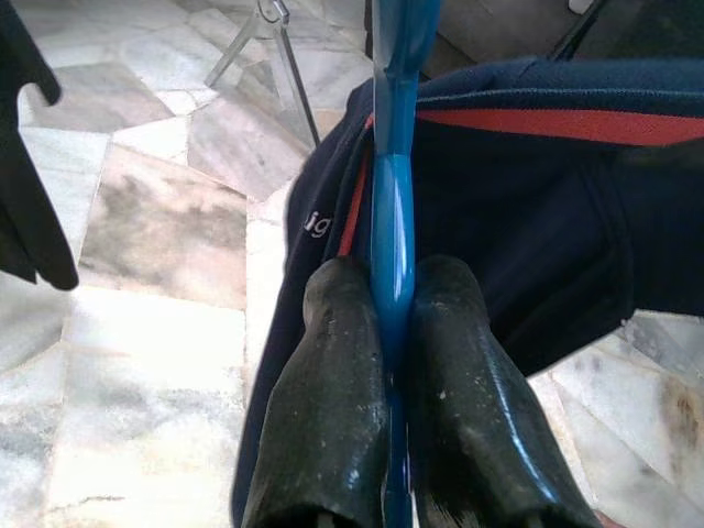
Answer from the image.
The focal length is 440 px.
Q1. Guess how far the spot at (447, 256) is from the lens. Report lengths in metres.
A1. About 0.092 m

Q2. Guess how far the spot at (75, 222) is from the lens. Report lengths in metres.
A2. About 0.848 m

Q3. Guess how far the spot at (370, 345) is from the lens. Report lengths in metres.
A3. About 0.065 m

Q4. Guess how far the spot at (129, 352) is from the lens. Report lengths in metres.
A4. About 0.743 m

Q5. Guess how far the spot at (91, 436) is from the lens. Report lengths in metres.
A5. About 0.662 m

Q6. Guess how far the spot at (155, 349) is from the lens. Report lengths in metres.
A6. About 0.756 m

